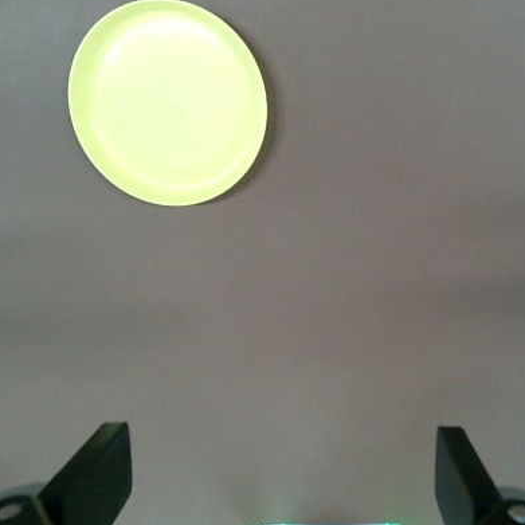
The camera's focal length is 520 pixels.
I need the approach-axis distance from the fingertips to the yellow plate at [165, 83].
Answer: Close to 34.6 cm.
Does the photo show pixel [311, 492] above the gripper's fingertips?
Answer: No.
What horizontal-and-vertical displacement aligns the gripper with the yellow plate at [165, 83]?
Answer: 13.3 cm to the left and 17.7 cm up, then it's aligned.
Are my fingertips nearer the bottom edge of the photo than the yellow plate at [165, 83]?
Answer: Yes.
